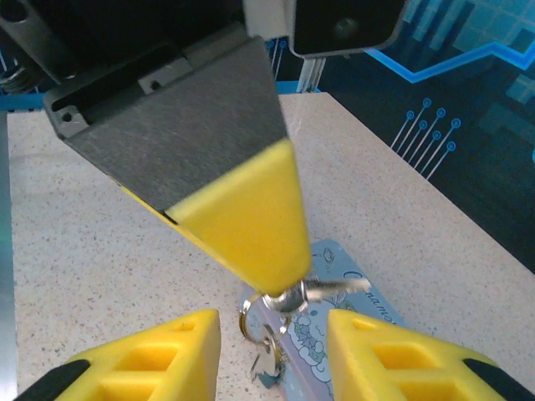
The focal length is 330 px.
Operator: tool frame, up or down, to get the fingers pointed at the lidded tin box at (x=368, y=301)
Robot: down
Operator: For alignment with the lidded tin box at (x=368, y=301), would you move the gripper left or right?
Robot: right
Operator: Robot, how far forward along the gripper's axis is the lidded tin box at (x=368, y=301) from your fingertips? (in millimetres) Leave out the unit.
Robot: 197
